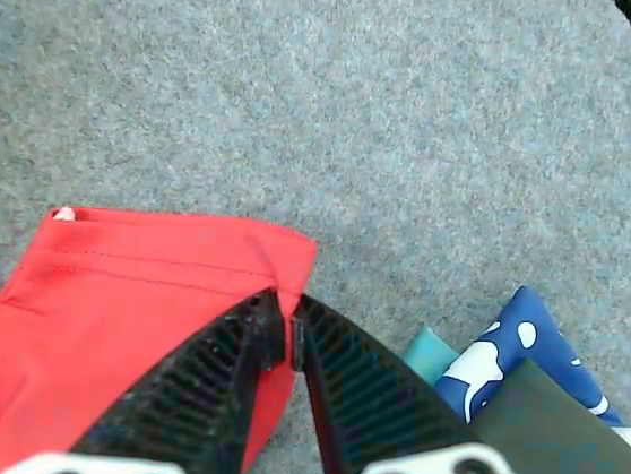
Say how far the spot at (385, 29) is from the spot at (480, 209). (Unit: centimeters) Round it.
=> 9
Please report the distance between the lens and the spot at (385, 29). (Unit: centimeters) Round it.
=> 22
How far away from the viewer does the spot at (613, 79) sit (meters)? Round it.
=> 0.25
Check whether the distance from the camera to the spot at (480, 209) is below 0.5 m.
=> yes
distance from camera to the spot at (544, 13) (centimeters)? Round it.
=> 24
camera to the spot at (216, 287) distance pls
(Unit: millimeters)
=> 163
